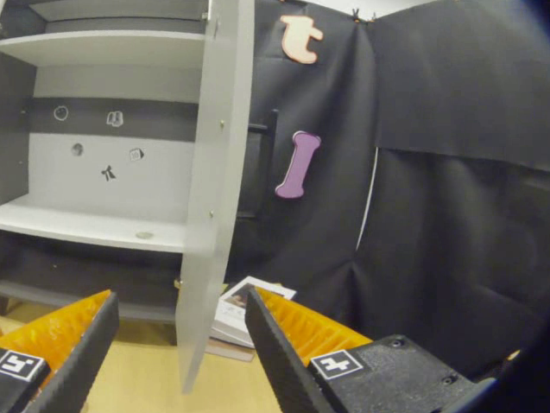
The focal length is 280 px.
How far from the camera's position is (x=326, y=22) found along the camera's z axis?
100.9 centimetres

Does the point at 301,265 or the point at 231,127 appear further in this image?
the point at 301,265

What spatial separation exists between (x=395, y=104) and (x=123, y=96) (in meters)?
1.074

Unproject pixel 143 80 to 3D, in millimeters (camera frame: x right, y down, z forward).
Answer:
(-325, -384, 602)

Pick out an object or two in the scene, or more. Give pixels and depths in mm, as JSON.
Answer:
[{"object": "booklet", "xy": [233, 323], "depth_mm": 611}]

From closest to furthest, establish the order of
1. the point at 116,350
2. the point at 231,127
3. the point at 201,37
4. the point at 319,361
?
1. the point at 319,361
2. the point at 231,127
3. the point at 201,37
4. the point at 116,350

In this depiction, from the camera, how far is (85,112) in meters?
0.570

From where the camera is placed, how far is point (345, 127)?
3.742 feet

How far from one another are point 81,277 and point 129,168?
37.6 cm

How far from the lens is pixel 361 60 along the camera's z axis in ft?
3.564

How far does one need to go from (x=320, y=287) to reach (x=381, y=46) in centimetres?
132.9

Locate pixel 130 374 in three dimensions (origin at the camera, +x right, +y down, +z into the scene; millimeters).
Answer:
(-269, 438, 448)

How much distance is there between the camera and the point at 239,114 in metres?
0.221

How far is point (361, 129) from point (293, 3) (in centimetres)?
71.0

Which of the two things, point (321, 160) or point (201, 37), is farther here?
point (321, 160)

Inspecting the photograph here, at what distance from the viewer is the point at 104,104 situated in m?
0.583

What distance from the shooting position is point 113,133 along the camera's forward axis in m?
0.619

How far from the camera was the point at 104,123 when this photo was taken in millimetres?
601
